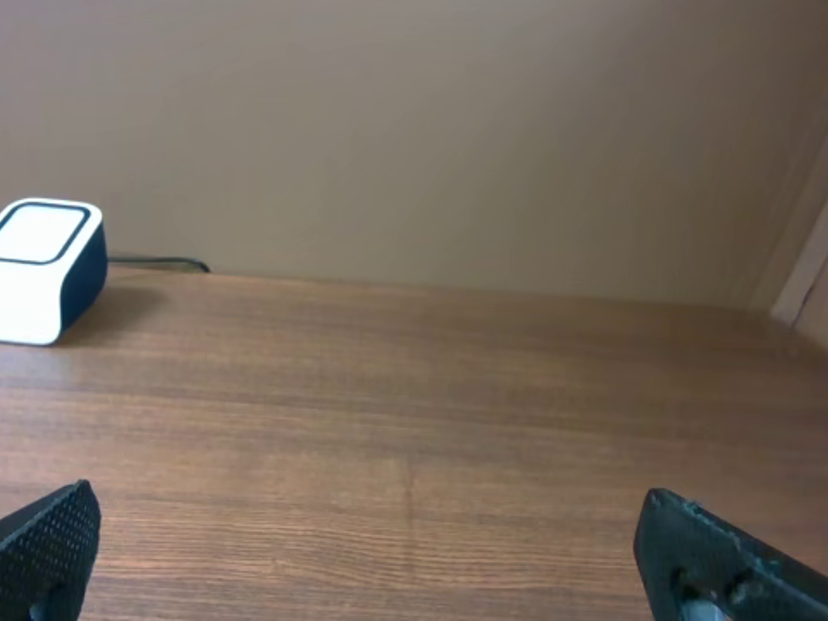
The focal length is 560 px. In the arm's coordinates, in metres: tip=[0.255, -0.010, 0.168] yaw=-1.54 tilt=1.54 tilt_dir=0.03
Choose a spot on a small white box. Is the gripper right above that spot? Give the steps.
Small white box: pixel (30, 275)
Spot straight below the gripper: below the picture
Gap right in the picture ≈ -0.261 m
Gap up in the picture ≈ 0.337 m
Picture right, in the arm's axes = (cos(yaw), sin(yaw)) = (cos(-1.54), sin(-1.54)) = (0.031, -1.000)
Picture up, in the arm's axes = (-sin(yaw), cos(yaw)) = (1.000, 0.031)
Move = gap right × picture right + gap up × picture up = -0.261 × (0.031, -1.000) + 0.337 × (1.000, 0.031) = (0.329, 0.271) m
New position = tip + move = (0.255, -0.010) + (0.329, 0.271) = (0.584, 0.261) m
Distance to move = √(0.329² + 0.271²) = 0.426 m
Lined up (within 0.02 m)? 0.426 ≥ 0.02, so no
